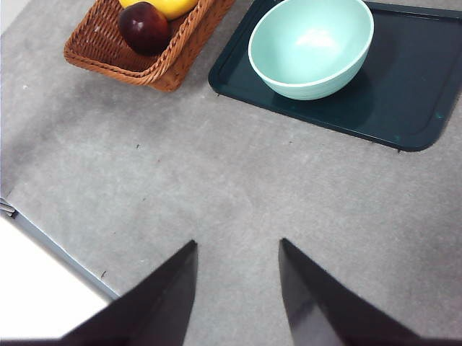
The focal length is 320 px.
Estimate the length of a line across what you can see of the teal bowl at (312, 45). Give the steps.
True size ~ 11.4 cm
Opposite edges: (247, 50), (368, 50)
Size in pixels = 368 - 247 = 121 px
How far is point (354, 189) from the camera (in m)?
0.303
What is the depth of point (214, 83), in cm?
40.8
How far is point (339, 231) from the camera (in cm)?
29.3
